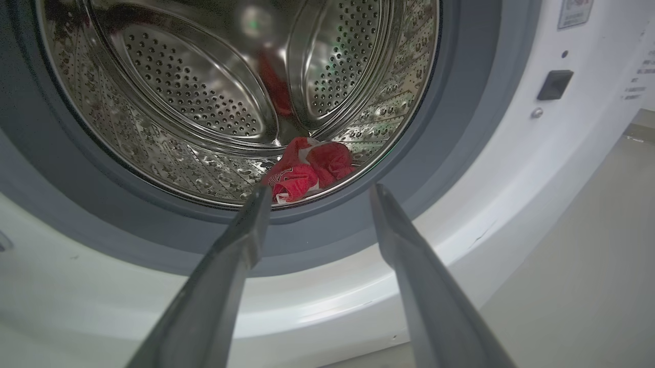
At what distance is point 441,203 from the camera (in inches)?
9.61

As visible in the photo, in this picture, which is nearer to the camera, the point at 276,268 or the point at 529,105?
the point at 529,105

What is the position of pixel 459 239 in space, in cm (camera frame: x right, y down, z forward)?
(14.6, 6.8, 27.2)

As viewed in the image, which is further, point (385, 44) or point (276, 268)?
point (385, 44)

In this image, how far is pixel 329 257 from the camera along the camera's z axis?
0.833 ft

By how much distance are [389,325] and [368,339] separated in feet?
0.147

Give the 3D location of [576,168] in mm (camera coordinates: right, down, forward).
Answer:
(230, -8, 222)

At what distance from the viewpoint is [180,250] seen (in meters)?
0.205

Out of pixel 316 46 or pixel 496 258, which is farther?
pixel 316 46

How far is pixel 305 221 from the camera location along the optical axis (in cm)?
28.0

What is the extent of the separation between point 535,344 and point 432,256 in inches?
24.03

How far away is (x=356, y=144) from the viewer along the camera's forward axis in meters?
0.521

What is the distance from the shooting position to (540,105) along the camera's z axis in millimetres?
192

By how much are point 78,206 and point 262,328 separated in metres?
0.214

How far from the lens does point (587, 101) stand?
0.187 m

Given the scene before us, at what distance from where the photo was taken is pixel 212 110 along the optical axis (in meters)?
0.528

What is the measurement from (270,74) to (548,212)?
0.488 meters

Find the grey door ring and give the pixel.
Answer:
(332,224)
